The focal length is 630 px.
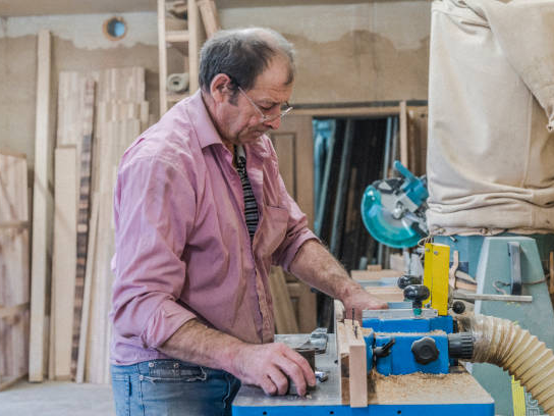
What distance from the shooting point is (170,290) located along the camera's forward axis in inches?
52.2

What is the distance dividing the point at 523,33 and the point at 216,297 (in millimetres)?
1389

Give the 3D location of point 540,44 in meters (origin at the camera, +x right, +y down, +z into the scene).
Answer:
(0.87, -0.54, 2.08)

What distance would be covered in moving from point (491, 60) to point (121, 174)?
140 cm

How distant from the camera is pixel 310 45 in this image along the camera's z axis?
16.1 feet

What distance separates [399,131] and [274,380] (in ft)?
12.9

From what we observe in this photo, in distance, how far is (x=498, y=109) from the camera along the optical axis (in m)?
2.16

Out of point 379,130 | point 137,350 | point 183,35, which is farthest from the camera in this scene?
point 379,130

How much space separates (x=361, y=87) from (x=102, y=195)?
2120mm

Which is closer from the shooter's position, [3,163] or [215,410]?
[215,410]

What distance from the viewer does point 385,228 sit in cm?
345

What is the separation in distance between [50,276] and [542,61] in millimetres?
4039

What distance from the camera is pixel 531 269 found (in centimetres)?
205

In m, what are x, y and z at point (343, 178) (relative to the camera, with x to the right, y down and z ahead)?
(0.61, -0.27, 5.79)

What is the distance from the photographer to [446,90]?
2291 millimetres

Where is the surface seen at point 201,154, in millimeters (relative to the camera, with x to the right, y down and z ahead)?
(-178, -126, 1489)

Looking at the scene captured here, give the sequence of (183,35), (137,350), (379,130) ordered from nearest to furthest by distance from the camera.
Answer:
1. (137,350)
2. (183,35)
3. (379,130)

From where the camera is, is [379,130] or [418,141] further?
[379,130]

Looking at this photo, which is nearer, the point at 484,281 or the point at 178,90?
the point at 484,281

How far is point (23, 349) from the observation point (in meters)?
4.74

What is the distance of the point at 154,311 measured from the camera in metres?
1.29

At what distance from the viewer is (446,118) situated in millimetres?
2280

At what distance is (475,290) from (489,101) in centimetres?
65
